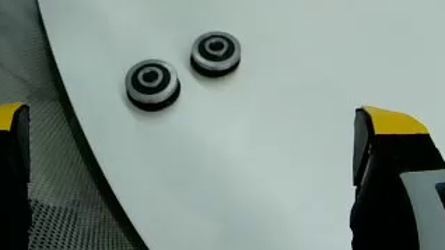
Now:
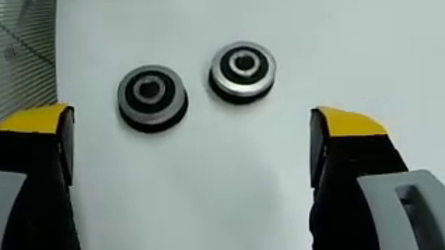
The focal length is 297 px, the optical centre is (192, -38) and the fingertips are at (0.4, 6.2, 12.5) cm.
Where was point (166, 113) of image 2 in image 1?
[165, 93]
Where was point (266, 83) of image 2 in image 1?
[235, 58]
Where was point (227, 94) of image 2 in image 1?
[207, 70]
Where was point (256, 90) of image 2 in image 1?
[229, 65]
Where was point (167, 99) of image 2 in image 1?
[165, 82]
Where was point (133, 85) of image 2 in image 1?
[137, 75]
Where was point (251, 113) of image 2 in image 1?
[228, 84]
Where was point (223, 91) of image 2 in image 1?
[204, 69]
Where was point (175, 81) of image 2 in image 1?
[169, 68]
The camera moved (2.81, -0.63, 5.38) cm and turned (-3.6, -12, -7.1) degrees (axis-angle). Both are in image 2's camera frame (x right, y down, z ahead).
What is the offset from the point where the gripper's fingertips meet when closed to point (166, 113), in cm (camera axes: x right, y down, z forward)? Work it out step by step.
In image 1: (165, 93)
Lens distortion: large, but it has little effect on this depth
Without the rotation = (165, 93) rotated by (3.6, 12, 7.1) degrees = (213, 71)
Shift in x = 213 - 166 = 47 px
Pixels from centre = 213 - 192 = 21 px
Depth = (focal length * move right - pixels from centre * move ahead) / shift = (297 * 2.81 - 21 * 5.38) / 47 = (834.57 - 112.98) / 47 = 721.59 / 47 = 15.4 cm
Right of the camera ≈ -1.5 cm
Down from the camera ≈ 8.7 cm
From the fingertips = (right, down, depth) - fingertips = (-1.5, 8.7, 15.4) - (0.4, 6.2, 12.5) = (-1.9, 2.5, 2.9) cm
Is that point where the fingertips would close? no
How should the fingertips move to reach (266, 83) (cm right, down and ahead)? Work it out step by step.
In image 1: (235, 58)
Lens distortion: too large to triangulate
Depth ≈ 16.8 cm
Right of the camera ≈ 4.5 cm
Down from the camera ≈ 7.4 cm
From the fingertips = (right, down, depth) - fingertips = (4.5, 7.4, 16.8) - (0.4, 6.2, 12.5) = (4.1, 1.2, 4.3) cm
Is that point where the fingertips would close? no
